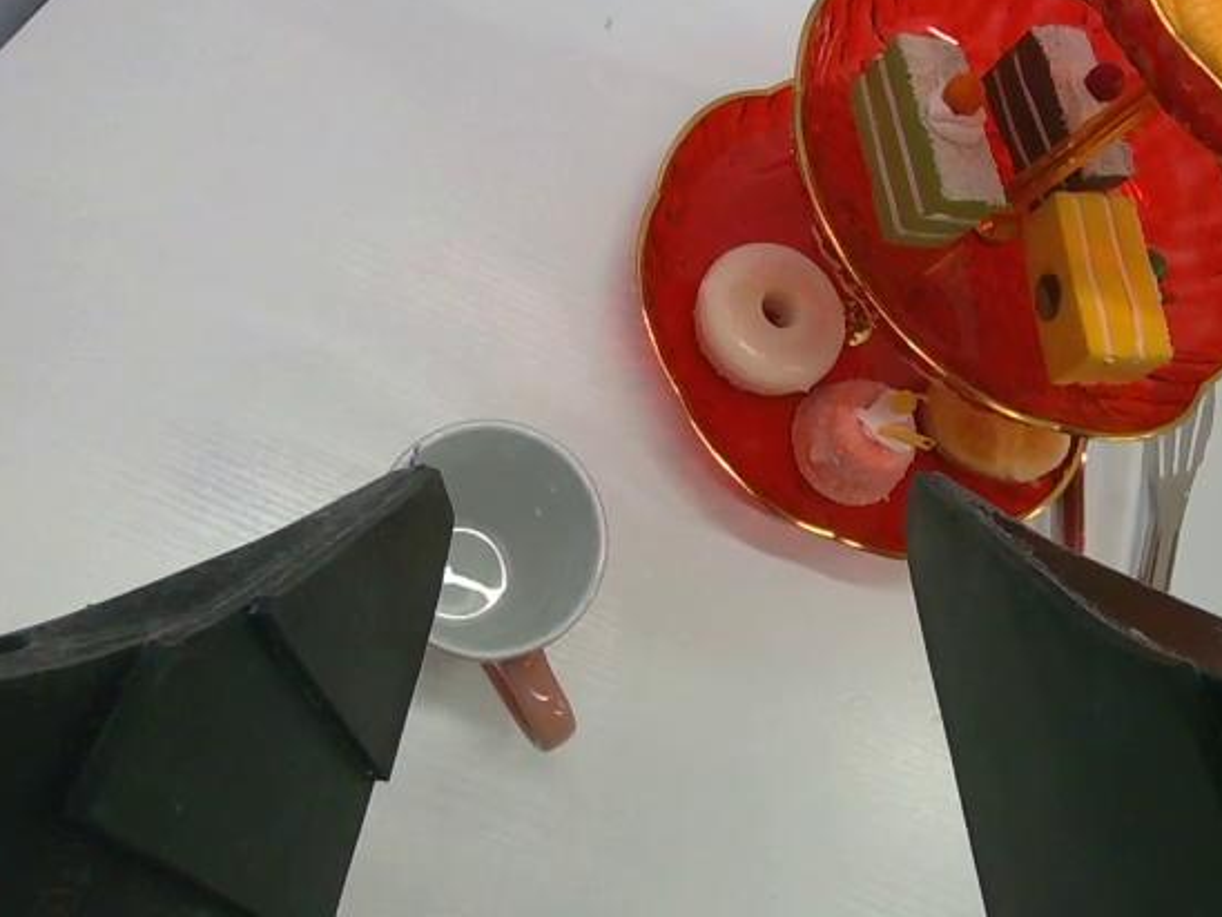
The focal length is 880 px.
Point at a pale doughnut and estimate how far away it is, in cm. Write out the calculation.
Location: (770, 320)
Endpoints: (770, 244), (770, 393)
Size in pixels = 393 - 244 = 149 px
Actual size ≈ 6.7 cm
Distance = focal length × actual size / size in pixels = 880 × 6.7 / 149 = 39.6 cm
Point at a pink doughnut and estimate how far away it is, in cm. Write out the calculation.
Location: (850, 465)
Endpoints: (852, 380), (852, 505)
Size in pixels = 505 - 380 = 125 px
Actual size ≈ 5.5 cm
Distance = focal length × actual size / size in pixels = 880 × 5.5 / 125 = 38.7 cm
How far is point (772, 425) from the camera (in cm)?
39.1
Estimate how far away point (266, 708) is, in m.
0.087
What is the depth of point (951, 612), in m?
0.121
